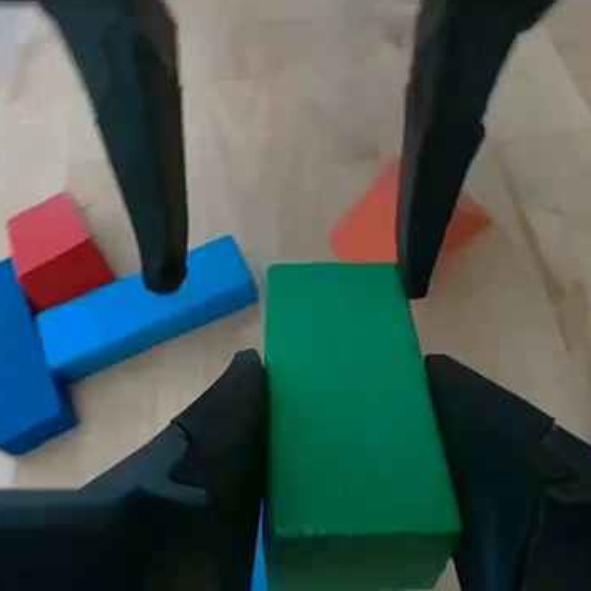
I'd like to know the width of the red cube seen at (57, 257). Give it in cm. 3.0cm
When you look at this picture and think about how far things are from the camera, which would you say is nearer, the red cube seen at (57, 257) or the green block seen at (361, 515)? The green block.
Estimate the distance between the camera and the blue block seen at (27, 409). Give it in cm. Around 17.3cm.
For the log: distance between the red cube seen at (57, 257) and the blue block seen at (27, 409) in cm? About 5.3cm apart.
